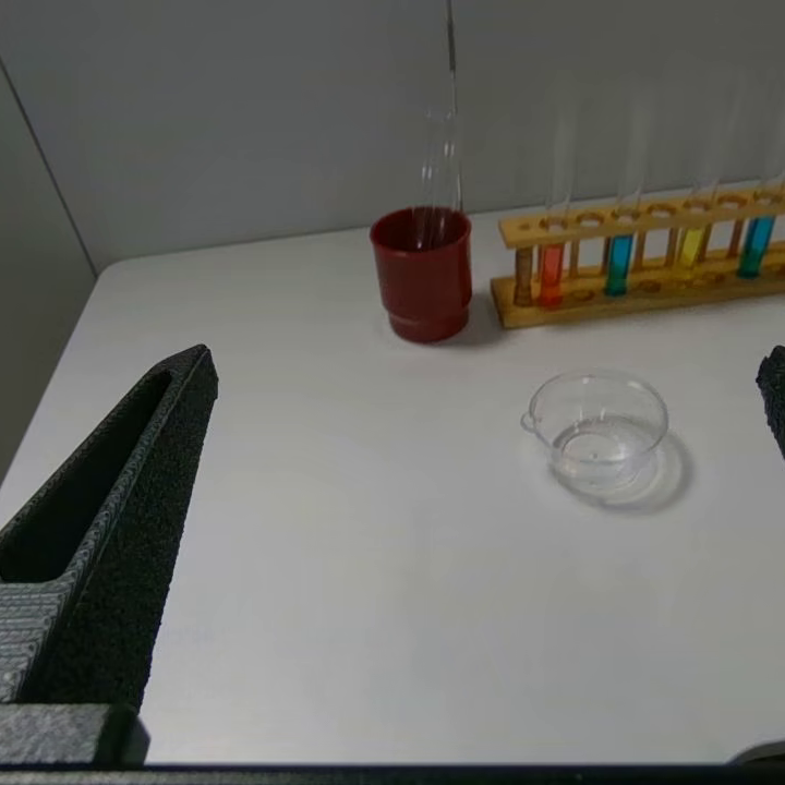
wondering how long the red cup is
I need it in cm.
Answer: 11.1cm
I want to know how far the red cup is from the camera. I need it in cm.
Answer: 54.7cm
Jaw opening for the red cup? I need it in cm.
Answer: 7.3cm
